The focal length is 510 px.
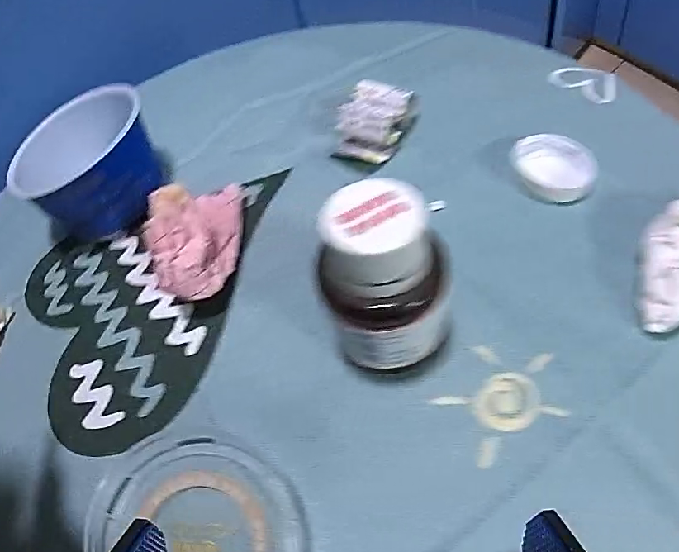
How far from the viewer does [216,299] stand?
0.747 feet

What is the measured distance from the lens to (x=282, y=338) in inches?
8.26

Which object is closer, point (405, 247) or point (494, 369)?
point (405, 247)

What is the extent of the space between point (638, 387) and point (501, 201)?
10.8cm

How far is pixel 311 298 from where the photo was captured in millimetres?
219

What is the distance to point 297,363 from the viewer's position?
7.95 inches

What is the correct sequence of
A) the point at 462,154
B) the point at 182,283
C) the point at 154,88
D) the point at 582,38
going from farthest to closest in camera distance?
the point at 582,38, the point at 154,88, the point at 462,154, the point at 182,283

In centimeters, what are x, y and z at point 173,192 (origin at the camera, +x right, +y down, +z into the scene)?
(-7.3, -3.9, 21.6)

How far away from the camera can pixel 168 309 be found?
0.753 feet

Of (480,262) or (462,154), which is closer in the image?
(480,262)

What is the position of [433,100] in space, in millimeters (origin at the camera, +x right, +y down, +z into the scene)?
(54, -107, 289)

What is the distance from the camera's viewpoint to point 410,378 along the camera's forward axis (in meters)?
0.19

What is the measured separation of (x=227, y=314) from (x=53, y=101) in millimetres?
316

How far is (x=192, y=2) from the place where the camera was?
436 mm

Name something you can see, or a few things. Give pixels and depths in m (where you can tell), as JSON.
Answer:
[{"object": "white cap", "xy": [386, 283], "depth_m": 0.151}, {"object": "glass dish", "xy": [197, 540]}, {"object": "white lid", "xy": [552, 167], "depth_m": 0.231}]

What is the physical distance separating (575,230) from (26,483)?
28.3 cm

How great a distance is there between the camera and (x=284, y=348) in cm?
20.7

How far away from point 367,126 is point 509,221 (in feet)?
0.28
